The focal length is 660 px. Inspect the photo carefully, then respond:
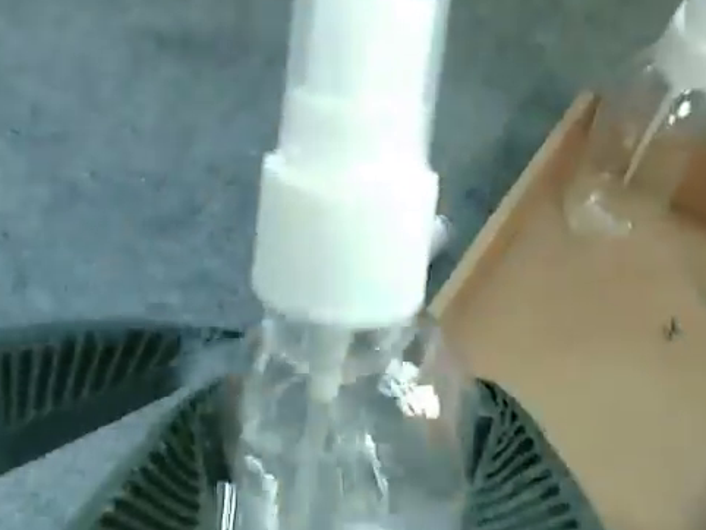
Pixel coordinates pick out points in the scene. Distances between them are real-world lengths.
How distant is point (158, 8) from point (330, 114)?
0.31m

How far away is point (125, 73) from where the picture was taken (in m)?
0.35

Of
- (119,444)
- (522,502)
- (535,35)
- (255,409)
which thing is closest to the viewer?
(522,502)

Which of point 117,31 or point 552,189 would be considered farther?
point 117,31

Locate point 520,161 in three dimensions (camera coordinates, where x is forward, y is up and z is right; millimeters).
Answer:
(309, 48, 79)

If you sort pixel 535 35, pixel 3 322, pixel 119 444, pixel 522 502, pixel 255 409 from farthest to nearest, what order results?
1. pixel 535 35
2. pixel 3 322
3. pixel 119 444
4. pixel 255 409
5. pixel 522 502

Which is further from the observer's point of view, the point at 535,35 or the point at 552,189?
the point at 535,35

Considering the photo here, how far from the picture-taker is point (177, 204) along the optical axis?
31.8 cm

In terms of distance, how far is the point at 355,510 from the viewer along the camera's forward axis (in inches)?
4.35

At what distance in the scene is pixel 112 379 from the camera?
0.14m

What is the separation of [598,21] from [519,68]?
0.162ft

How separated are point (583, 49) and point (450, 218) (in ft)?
0.38

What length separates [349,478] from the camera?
0.363 feet

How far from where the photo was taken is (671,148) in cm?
22.4

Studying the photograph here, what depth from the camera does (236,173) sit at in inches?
12.63

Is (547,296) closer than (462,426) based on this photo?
No

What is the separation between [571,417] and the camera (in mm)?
262

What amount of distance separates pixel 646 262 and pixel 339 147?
0.751 ft

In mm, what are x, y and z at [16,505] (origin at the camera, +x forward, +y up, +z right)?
(270, -98, -136)

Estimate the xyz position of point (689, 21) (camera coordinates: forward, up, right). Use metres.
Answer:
(0.186, 0.069, 0.095)

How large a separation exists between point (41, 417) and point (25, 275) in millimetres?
208

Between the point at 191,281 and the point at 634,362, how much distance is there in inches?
7.68

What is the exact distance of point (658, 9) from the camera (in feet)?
1.10
